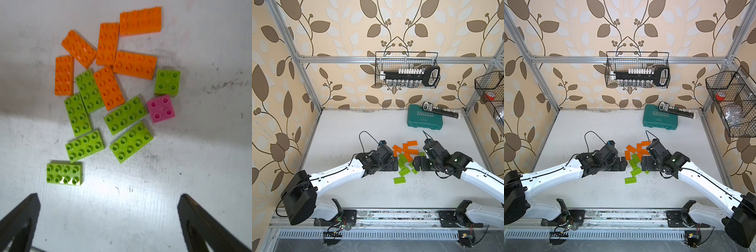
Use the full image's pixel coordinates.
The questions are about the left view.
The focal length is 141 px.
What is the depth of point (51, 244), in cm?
25.1
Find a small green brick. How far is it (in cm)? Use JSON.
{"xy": [168, 82], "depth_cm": 20.8}
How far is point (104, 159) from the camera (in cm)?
24.2
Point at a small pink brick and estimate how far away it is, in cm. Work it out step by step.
Pixel: (161, 108)
Edge pixels: (149, 112), (172, 105)
Apparent size = sqrt((172 - 149)^2 + (112 - 105)^2) = 24 px
Actual size ≈ 3.3 cm
Depth = focal length * actual size / apparent size = 141 * 3.3 / 24 = 19.4 cm
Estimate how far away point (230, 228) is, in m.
0.198
